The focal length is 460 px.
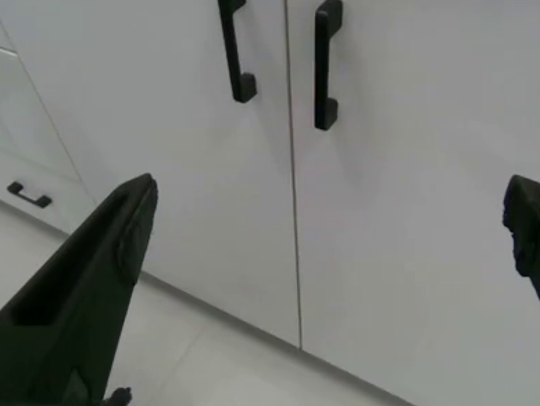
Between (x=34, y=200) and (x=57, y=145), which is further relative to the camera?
(x=34, y=200)

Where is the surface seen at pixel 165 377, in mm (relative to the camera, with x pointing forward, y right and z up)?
(838, -190, -319)

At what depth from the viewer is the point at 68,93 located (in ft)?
1.908

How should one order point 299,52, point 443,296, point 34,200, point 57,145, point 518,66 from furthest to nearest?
point 34,200
point 57,145
point 443,296
point 299,52
point 518,66

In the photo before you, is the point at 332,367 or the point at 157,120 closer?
the point at 157,120

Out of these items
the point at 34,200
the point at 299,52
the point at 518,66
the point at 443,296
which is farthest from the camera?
the point at 34,200

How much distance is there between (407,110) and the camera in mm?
337

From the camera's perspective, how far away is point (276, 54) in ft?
1.208

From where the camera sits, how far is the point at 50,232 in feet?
3.556

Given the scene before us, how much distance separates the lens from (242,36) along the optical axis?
37.4cm

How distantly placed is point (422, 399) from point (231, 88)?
51.4 centimetres

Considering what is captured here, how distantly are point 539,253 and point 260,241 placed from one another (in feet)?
1.598

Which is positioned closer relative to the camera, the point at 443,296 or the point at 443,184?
the point at 443,184

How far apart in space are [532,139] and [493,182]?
49mm

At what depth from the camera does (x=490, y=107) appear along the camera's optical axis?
0.985 feet

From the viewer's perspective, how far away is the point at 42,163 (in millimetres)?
772

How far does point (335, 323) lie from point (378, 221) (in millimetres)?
235

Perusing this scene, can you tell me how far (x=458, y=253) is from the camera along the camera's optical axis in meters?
0.408

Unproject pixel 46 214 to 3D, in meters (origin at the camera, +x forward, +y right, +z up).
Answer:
(0.945, -0.452, -0.024)

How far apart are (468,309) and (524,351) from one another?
0.072 m

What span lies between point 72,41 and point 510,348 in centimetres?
57.1

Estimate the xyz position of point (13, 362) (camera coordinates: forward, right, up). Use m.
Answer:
(0.076, -0.042, -0.026)

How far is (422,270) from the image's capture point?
45.0 cm
